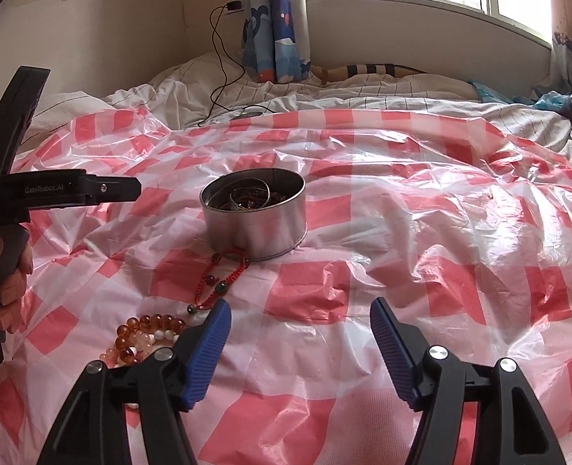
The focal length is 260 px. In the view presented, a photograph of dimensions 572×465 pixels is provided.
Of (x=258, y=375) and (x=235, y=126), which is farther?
(x=235, y=126)

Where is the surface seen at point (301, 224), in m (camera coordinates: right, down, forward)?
(0.014, -0.007, 0.233)

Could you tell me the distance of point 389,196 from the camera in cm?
24.0

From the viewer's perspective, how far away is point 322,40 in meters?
0.808

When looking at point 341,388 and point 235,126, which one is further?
point 235,126

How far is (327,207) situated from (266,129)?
1.032 feet

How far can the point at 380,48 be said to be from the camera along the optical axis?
30.42 inches

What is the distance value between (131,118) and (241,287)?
539 mm

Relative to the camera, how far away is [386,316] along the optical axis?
9.7cm

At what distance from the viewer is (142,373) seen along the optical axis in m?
0.063

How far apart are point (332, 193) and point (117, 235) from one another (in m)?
0.275

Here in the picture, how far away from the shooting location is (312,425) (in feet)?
0.326

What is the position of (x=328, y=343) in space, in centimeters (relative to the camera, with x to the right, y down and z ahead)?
(2.6, 6.9, 14.6)

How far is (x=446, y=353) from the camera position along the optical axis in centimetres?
6.6

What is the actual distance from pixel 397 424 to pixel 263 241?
0.540 feet

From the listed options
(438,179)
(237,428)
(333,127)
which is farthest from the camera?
(333,127)

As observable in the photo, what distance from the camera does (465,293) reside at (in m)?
0.147

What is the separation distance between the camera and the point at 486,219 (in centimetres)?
19.3

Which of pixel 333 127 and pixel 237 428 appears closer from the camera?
pixel 237 428

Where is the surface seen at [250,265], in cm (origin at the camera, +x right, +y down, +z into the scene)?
(-2.9, 2.7, 20.7)

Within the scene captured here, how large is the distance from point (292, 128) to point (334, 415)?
503 mm

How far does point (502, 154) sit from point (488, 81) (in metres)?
0.728

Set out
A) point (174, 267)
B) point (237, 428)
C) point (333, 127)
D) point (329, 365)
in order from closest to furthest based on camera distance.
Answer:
point (237, 428)
point (329, 365)
point (174, 267)
point (333, 127)
